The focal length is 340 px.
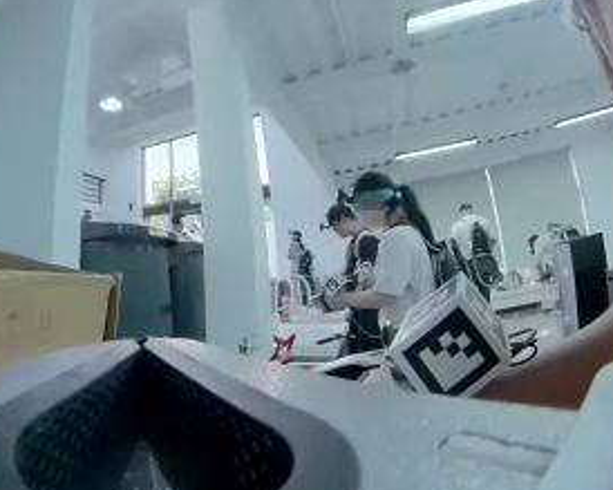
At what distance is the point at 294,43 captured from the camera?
8.660 feet

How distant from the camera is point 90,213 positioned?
146.98 inches

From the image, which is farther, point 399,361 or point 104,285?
point 104,285

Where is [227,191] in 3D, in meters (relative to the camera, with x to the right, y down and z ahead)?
(-0.350, -0.241, 1.530)

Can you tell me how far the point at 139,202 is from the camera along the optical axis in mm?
4305

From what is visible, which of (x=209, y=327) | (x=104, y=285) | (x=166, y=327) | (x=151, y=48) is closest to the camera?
(x=104, y=285)

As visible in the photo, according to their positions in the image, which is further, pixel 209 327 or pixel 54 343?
pixel 209 327

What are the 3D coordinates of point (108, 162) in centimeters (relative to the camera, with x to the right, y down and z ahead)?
(-260.1, -107.6, 392.1)

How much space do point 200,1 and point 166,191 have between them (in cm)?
306.2

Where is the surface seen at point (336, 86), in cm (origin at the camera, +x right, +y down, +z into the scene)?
(37.2, -148.2, 319.7)

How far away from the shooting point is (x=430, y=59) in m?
3.114

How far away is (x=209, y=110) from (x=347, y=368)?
4.994 ft

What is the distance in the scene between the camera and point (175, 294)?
5.096 ft

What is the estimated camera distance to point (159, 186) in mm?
4258

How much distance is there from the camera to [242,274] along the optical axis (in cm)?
151.1

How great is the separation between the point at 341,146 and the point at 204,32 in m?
3.399

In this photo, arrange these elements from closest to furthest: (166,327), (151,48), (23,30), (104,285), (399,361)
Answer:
(399,361) → (104,285) → (23,30) → (166,327) → (151,48)

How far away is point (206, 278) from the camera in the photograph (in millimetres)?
1532

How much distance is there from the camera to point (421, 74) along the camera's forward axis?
3.574 meters

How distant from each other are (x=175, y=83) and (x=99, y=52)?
3.297 ft

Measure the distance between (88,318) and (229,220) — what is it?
1025 millimetres

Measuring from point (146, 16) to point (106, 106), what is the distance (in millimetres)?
1521

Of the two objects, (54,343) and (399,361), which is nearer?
(399,361)
